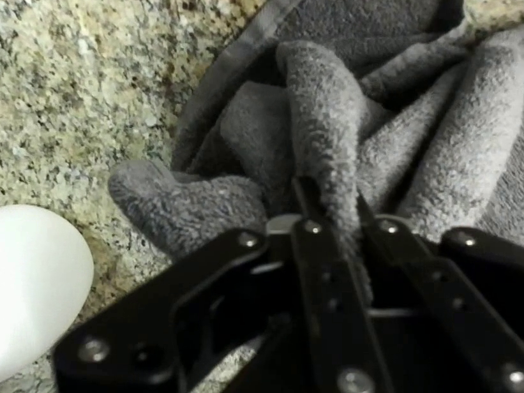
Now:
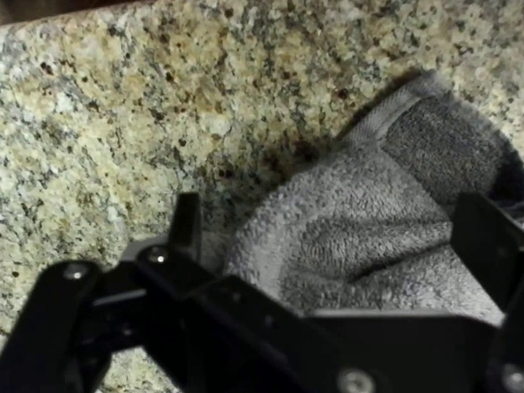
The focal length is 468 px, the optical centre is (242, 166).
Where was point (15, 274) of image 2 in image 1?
out of view
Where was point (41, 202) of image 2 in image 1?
[15, 34]
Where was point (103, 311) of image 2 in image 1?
on the gripper
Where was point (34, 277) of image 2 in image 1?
[11, 111]
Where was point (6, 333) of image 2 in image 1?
out of view
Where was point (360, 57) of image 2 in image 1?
out of view
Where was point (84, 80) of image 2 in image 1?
out of view
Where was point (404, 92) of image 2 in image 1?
out of view
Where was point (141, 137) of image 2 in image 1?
out of view
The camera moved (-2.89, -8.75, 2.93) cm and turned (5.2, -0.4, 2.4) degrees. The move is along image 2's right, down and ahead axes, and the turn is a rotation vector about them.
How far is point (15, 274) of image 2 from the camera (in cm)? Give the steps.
Match in image 1: out of view, so can't triangulate
Depth ≈ 36.1 cm
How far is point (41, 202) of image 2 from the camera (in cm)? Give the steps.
Match in image 1: (15, 34)
Lens distortion: small
Without the rotation = (15, 34) rotated by (-5.2, 0.4, -2.4) degrees = (19, 88)
Disparity in y = 88 - 202 = -114 px
Pixels from centre = 88 - 166 = -78 px
Depth = (focal length × move down - pixels from centre × move ahead) / disparity = (468 × (-8.75) - (-78) × 2.93) / (-114) = (-4095 - (-228.54)) / (-114) = -3866.46 / (-114) = 33.9 cm
